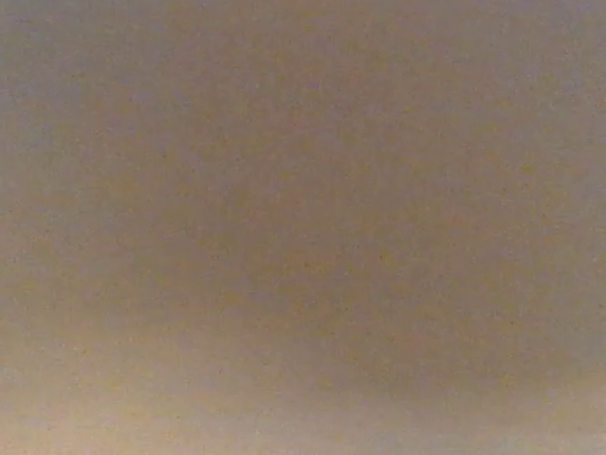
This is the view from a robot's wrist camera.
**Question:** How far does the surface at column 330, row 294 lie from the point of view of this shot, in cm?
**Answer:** 9.6 centimeters.

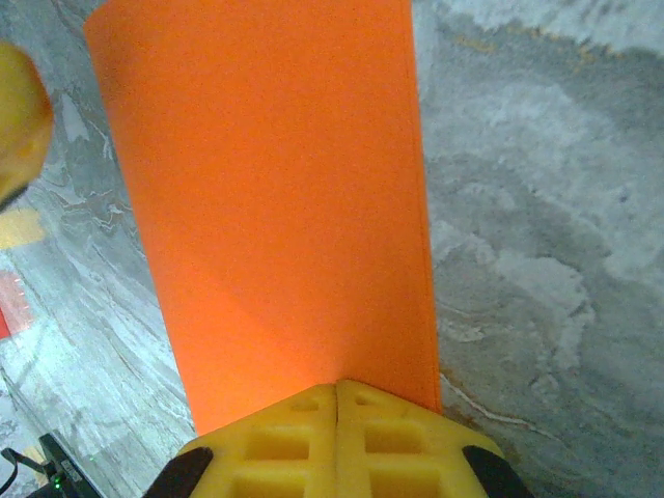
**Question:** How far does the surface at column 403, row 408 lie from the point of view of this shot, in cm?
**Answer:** 7.7 centimeters.

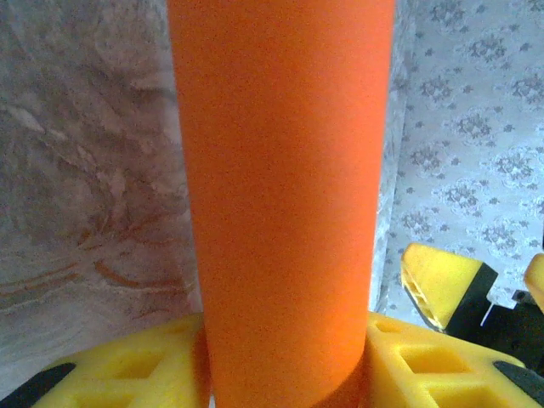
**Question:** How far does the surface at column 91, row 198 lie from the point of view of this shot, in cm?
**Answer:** 10.4 centimeters.

